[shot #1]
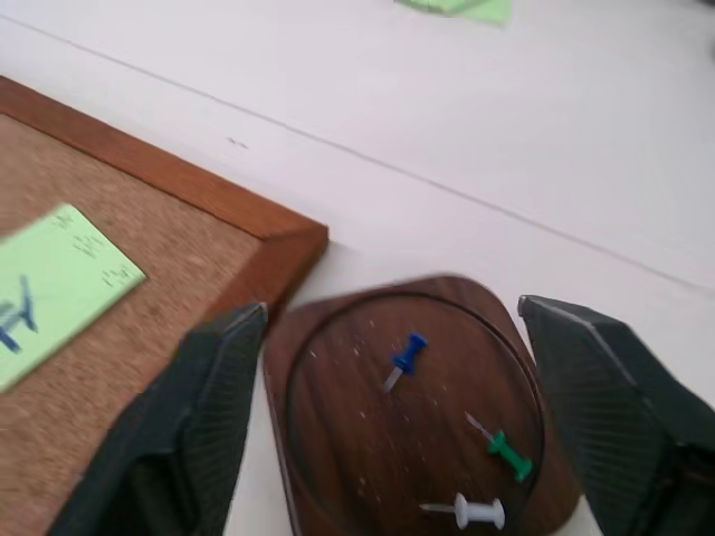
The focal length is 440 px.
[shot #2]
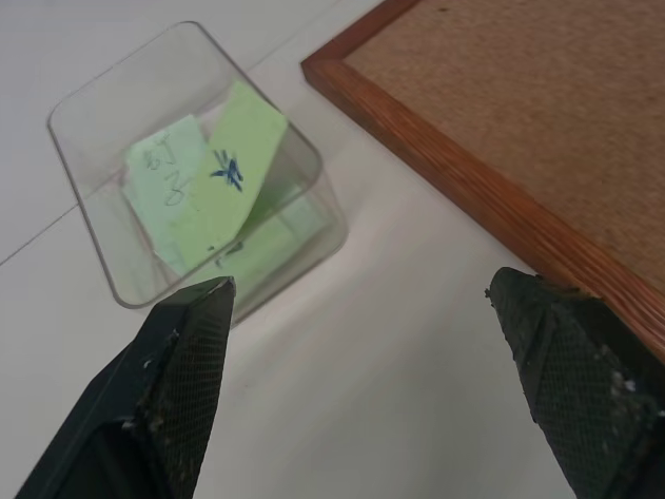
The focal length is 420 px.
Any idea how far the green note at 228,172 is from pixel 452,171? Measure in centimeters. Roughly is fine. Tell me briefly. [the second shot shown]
About 11 cm.

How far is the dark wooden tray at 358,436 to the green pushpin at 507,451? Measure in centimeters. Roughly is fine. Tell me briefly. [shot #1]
Close to 5 cm.

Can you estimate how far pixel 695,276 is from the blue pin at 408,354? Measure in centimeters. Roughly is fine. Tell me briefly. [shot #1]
Best guess: 15 cm.

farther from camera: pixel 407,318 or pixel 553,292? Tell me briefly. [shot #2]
Pixel 407,318, I'd say.

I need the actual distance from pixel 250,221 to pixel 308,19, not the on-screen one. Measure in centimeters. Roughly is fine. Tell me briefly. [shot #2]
17 cm or so.

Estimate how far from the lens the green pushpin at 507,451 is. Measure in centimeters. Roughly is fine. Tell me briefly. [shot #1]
The depth is 14 cm.

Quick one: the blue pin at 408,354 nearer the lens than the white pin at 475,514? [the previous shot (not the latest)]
No

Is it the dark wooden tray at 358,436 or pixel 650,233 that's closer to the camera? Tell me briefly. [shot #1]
The dark wooden tray at 358,436 is the nearer one.

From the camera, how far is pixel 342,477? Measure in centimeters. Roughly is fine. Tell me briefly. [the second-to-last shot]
Maybe 13 cm.

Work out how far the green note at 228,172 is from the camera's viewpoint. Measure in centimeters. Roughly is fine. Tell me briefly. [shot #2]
Around 20 cm.

